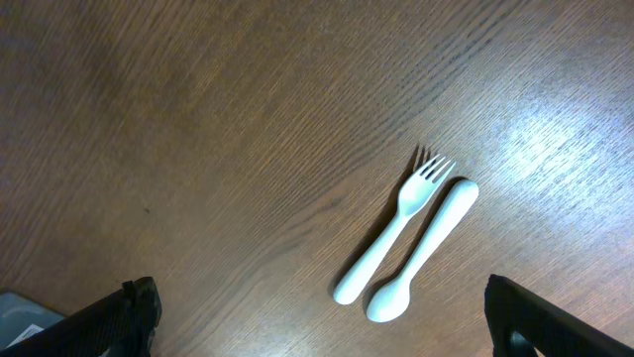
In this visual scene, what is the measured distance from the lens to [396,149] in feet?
0.82

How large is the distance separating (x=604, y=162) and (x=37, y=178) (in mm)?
455

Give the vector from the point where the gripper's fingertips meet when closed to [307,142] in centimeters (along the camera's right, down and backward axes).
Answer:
(-0.5, -6.2, -15.2)

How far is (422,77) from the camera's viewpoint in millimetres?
230

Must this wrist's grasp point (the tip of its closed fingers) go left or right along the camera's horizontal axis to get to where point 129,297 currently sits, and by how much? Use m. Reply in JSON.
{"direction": "left", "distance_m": 0.047}

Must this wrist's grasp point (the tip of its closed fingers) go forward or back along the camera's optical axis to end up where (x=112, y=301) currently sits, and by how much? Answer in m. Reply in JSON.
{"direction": "back", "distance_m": 0.019}

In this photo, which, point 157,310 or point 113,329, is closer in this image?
point 113,329

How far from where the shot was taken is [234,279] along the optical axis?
292 mm

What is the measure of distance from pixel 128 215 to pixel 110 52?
0.13 meters

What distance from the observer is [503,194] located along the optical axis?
0.861 feet

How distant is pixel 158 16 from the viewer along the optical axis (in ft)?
0.71

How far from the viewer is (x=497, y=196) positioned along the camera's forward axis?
26.3 centimetres

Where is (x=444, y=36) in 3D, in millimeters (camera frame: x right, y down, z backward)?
(90, -97, -220)

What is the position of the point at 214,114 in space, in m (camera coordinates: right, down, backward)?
(-0.074, -0.047, -0.240)

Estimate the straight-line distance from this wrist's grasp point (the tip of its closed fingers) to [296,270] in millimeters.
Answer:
200

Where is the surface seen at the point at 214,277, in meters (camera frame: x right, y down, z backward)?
(-0.091, 0.091, -0.292)

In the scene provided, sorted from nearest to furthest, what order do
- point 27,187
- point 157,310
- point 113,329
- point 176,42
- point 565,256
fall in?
1. point 113,329
2. point 157,310
3. point 176,42
4. point 27,187
5. point 565,256

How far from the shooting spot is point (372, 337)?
12.49 inches

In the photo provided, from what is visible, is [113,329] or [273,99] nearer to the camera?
[113,329]

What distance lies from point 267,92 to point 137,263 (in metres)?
0.19

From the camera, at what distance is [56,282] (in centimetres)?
29.5

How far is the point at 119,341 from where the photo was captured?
79mm

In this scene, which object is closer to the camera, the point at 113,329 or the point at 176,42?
the point at 113,329

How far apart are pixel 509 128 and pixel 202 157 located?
0.778ft

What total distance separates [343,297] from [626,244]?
25.2cm

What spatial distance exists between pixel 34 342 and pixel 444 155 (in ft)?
0.82

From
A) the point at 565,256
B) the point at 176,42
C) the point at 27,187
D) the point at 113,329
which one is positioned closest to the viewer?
the point at 113,329
